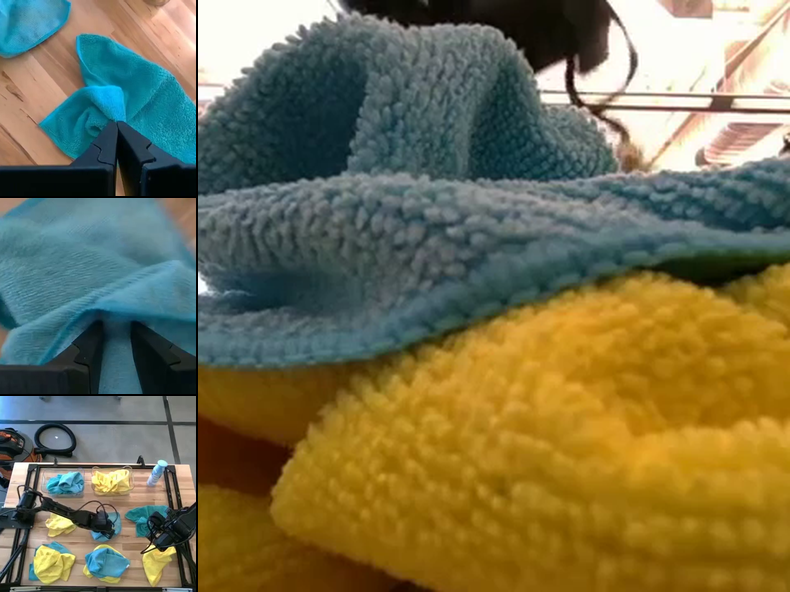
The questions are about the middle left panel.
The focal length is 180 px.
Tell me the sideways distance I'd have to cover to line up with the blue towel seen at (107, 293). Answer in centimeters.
left 0.8 cm
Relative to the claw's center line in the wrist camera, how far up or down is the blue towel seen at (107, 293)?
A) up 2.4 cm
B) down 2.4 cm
A
